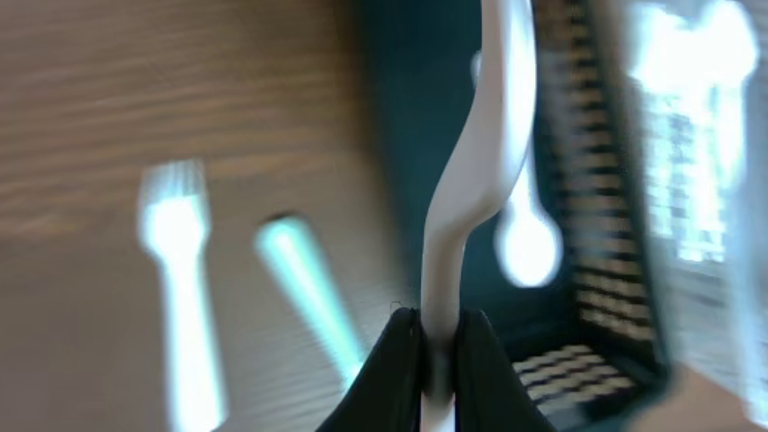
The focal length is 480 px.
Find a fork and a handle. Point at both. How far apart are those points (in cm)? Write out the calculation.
Fork: pixel (172, 196), depth ≈ 28.6 cm
Handle: pixel (196, 389), depth ≈ 28.2 cm
Offset across the image ≈ 11.5 cm
Depth offset = 28.6 - 28.2 = 0.4 cm
Distance = sqrt(offset across the image^2 + depth offset^2) = sqrt(11.5^2 + 0.4^2) = 11.5 cm
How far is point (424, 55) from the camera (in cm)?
31.8
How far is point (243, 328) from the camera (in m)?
0.291
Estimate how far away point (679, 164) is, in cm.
35.3
